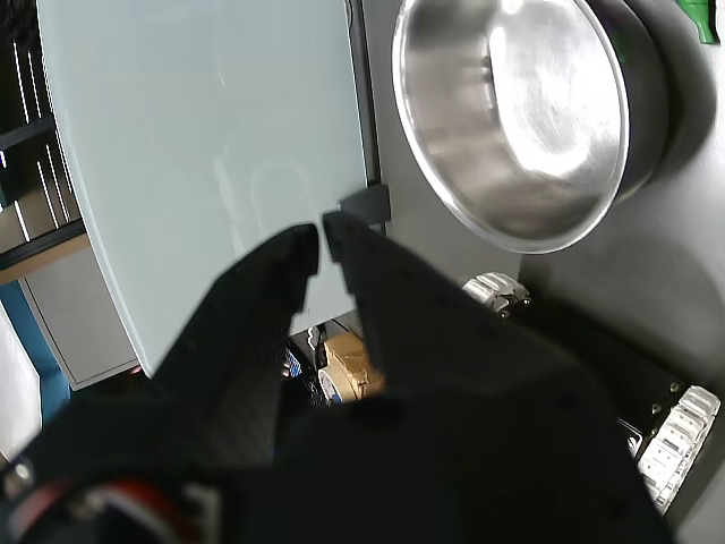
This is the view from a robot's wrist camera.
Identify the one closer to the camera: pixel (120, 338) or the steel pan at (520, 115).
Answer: the steel pan at (520, 115)
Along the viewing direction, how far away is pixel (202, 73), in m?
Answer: around 0.472 metres
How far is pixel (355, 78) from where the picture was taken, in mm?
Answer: around 565 millimetres
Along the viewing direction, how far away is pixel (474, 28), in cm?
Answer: around 35.5 centimetres
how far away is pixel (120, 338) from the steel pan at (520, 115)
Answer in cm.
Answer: around 407.1 centimetres
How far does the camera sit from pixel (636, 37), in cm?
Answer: around 22.1 centimetres
